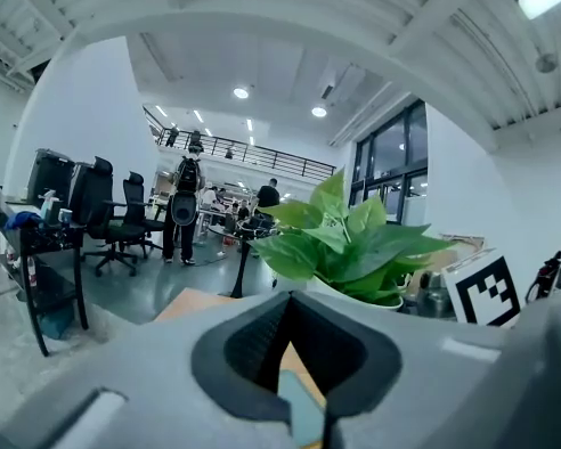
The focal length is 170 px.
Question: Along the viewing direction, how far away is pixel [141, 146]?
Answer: 10.4 feet from the camera.

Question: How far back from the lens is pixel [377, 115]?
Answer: Roughly 13.6 feet.

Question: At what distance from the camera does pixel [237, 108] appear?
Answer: About 19.7 feet.

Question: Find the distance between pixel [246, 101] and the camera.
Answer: The depth is 18.5 feet.

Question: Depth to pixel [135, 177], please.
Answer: 6.9 feet, roughly.

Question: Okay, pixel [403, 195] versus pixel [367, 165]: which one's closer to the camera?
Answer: Pixel [403, 195] is nearer the lens.

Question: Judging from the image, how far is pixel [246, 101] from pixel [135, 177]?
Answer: It's about 17.8 feet.

